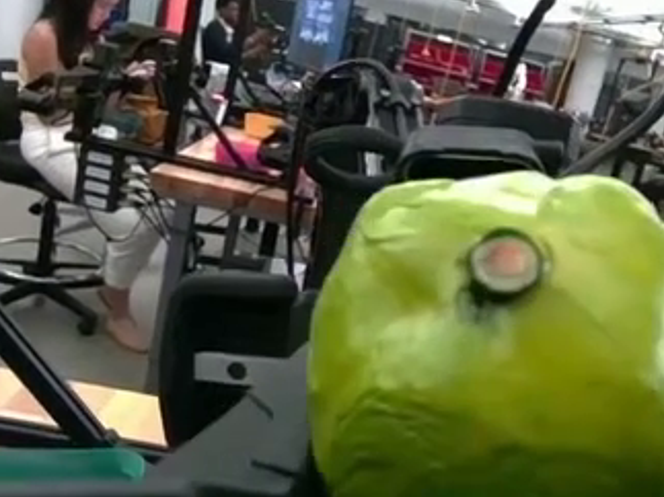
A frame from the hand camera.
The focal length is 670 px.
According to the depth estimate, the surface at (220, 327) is 0.23m from the camera.
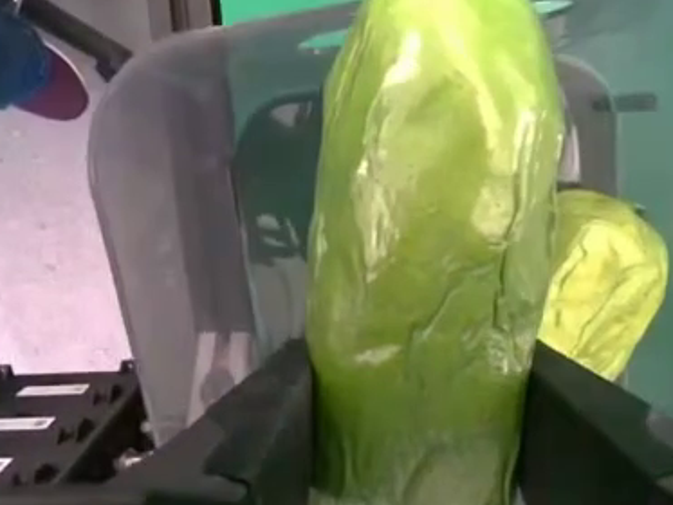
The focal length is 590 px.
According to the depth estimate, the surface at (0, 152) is 0.99m from the camera.
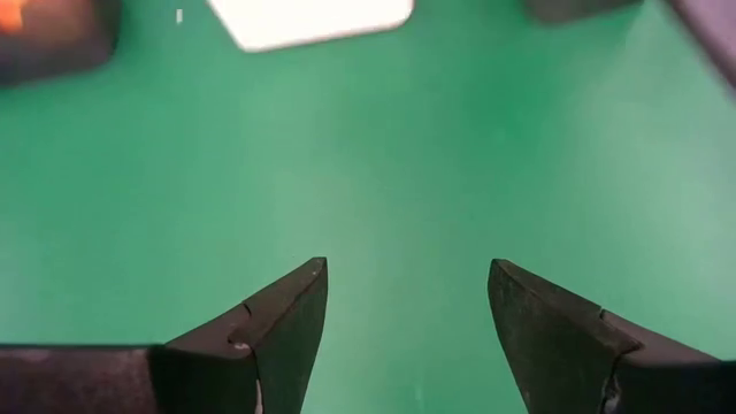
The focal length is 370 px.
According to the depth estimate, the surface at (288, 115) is 0.32m from the camera.
